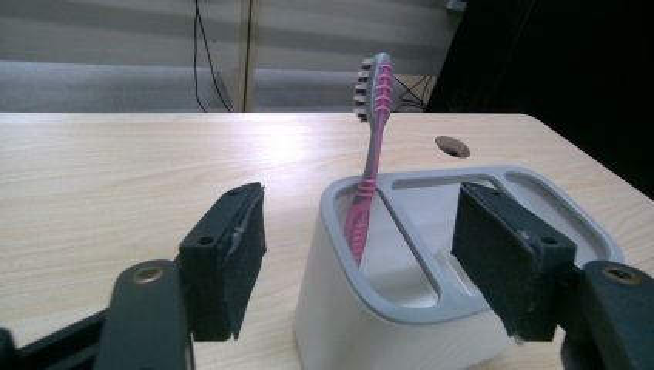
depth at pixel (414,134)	44.3 centimetres.
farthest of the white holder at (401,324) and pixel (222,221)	The white holder at (401,324).
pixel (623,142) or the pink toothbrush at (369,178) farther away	Pixel (623,142).
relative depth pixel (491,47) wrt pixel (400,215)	109.8 centimetres.
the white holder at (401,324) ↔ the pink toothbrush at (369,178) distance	6.8 centimetres.
